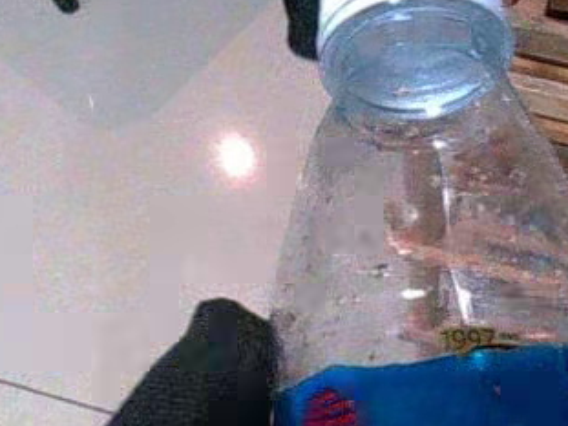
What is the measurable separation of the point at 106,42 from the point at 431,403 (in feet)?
3.274

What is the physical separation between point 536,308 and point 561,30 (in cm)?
25.6

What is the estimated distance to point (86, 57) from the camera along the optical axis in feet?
3.320

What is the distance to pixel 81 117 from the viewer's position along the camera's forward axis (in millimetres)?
973

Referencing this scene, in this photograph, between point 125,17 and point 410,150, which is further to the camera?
point 125,17

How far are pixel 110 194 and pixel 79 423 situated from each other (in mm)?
269

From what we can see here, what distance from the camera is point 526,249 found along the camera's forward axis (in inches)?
3.32

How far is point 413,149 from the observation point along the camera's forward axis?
94 millimetres

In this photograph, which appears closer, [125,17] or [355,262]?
[355,262]

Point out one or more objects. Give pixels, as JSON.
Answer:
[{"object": "clear plastic bottle", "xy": [439, 395]}]

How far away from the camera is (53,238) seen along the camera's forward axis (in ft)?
2.974

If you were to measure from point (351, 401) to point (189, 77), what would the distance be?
35.93 inches

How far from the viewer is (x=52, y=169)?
0.950 m

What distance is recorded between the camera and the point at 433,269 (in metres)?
0.082

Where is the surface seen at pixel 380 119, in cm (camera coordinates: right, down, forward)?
(1.3, -1.2, 9.7)

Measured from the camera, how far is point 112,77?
989mm

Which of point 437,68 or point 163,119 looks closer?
point 437,68

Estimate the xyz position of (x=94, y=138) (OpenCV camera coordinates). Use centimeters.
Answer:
(-22.9, -8.9, 95.5)
